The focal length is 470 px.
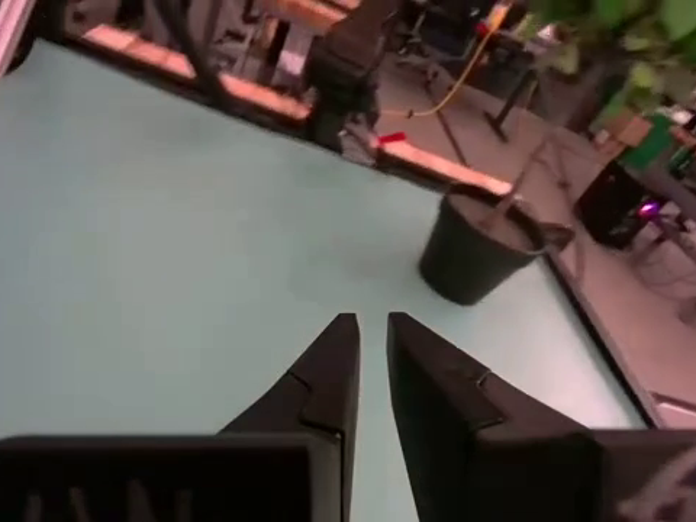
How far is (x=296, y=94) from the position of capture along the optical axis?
697 millimetres

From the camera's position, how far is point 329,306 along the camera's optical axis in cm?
42.0

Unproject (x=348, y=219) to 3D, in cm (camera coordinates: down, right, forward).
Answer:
(-4.7, 0.1, 54.1)

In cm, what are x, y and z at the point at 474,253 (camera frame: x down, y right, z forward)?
(-0.8, 12.2, 46.0)

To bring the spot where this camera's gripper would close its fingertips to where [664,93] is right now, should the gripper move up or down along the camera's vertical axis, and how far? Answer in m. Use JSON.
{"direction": "up", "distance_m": 0.151}

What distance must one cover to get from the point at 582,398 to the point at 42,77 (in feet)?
2.16

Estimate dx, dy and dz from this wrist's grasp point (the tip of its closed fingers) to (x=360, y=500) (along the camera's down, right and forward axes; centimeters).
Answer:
(13.4, 0.0, 18.9)

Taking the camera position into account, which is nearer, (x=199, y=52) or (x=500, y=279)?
(x=500, y=279)

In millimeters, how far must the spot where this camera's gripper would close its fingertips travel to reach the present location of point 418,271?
416

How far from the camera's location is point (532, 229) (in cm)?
50.0

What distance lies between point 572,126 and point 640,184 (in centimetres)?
191.5

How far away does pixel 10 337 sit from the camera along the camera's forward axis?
0.930 feet

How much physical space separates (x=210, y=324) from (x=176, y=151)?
23.7 centimetres

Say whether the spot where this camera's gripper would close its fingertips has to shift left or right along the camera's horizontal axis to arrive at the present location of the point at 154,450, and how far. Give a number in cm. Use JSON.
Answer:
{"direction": "left", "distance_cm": 2.2}

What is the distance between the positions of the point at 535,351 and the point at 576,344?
0.08 metres

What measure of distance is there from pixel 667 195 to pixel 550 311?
2922 millimetres

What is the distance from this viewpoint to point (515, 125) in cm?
428.8

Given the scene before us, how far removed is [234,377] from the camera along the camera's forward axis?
32.7cm

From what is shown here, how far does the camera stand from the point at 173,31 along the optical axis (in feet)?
1.81

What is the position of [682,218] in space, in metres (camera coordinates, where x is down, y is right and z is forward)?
(-0.278, 2.165, 3.079)

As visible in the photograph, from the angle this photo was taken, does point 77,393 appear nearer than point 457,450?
No

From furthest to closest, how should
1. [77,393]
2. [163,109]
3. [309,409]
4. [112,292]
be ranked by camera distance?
1. [163,109]
2. [112,292]
3. [77,393]
4. [309,409]

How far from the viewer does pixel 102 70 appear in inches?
22.24

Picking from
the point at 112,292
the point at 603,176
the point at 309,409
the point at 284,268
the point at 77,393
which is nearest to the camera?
the point at 309,409

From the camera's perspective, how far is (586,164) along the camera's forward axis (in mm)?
4027

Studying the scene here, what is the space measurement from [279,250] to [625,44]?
332 mm
